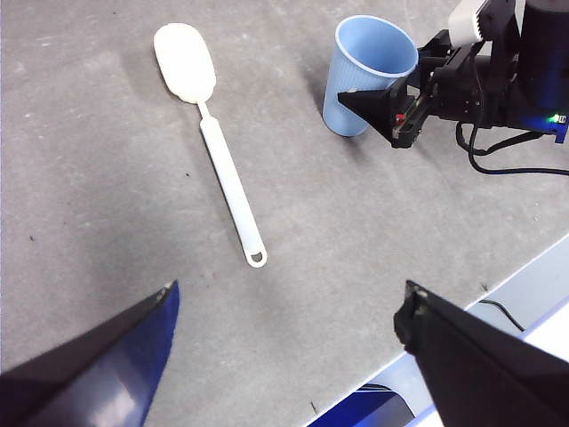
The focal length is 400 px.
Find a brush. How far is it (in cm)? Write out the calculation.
Location: (214, 133)
Opposite edges: (173, 23), (245, 258)
Size in the image = √((245 - 173)² + (258 - 23)²) = 246 px
True size ≈ 26.0 cm
Depth = focal length · true size / size in the image = 400 · 26.0 / 246 = 42.3 cm
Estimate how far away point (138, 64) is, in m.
0.46
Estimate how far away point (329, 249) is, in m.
0.41
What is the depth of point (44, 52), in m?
0.44
